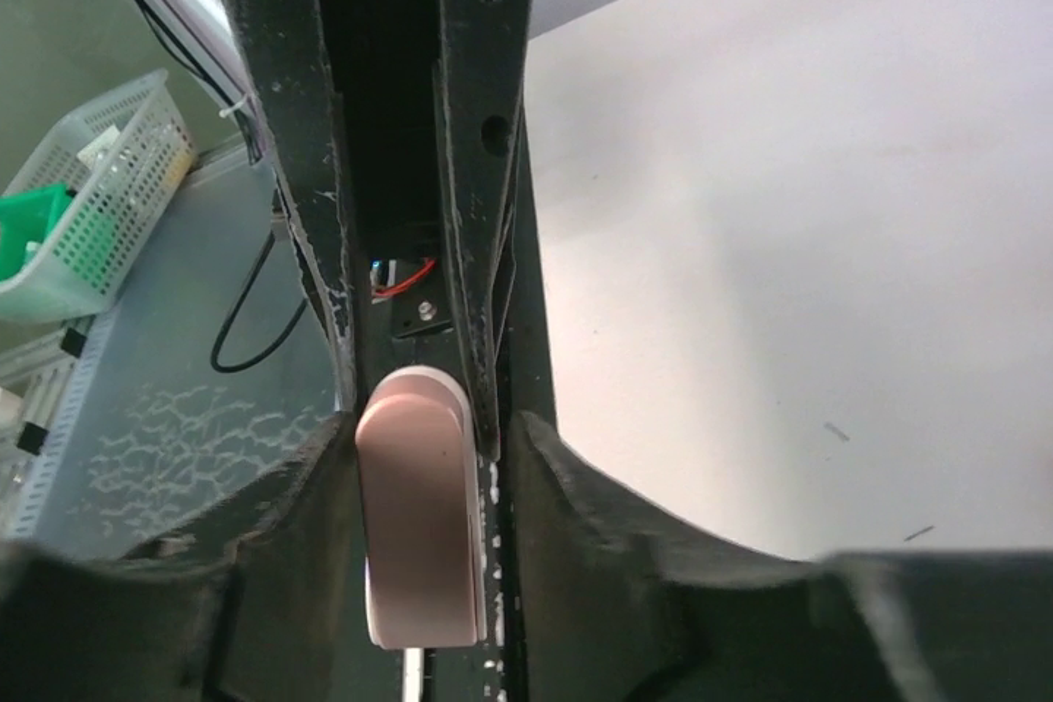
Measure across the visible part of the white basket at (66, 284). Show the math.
Physical size ≈ 34.0 cm
Edge pixels: (7, 319), (167, 90)
Size in the image = √((167 − 7)² + (319 − 90)²) = 279 px
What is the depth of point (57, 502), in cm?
58.5
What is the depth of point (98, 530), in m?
0.53
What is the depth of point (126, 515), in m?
0.53
